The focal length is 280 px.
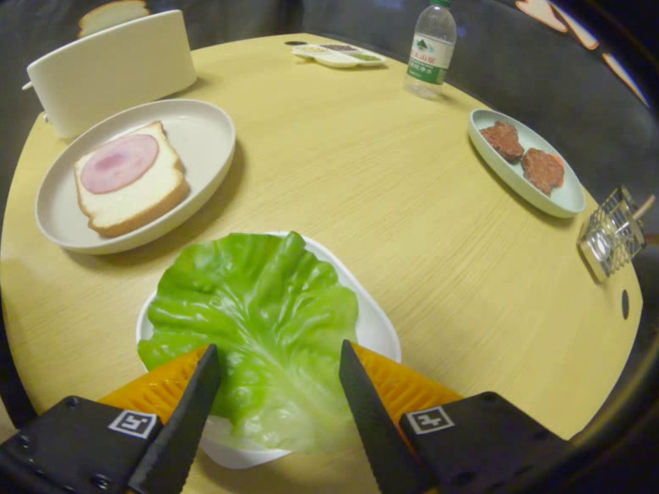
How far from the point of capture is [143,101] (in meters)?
0.255

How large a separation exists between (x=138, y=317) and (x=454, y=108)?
19.62 inches

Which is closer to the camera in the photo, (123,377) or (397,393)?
(397,393)

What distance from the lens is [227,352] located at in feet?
0.427

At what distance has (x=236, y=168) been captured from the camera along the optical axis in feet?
0.738

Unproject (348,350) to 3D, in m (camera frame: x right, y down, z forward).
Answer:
(0.011, 0.059, 0.131)

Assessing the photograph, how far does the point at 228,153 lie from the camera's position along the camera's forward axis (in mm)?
190

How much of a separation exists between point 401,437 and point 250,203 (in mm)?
198

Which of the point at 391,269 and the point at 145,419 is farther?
the point at 391,269

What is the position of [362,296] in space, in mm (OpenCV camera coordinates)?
(21, 34, 163)

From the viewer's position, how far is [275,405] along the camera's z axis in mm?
114

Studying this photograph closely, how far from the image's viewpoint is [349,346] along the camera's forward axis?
134mm

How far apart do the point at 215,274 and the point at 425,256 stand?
0.145 metres

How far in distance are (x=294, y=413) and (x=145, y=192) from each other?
197 millimetres

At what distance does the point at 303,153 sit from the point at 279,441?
0.254 m

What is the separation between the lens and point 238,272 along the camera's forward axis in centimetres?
14.9

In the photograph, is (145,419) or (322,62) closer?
(145,419)

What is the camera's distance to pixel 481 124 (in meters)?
0.312

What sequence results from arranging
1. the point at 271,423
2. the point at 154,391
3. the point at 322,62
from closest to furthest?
the point at 154,391 → the point at 271,423 → the point at 322,62

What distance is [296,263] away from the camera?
0.522 feet

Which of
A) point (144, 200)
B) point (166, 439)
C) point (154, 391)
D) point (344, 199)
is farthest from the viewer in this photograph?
point (344, 199)

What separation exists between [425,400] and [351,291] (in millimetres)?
86

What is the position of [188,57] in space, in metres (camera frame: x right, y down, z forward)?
(-0.178, -0.304, 0.256)
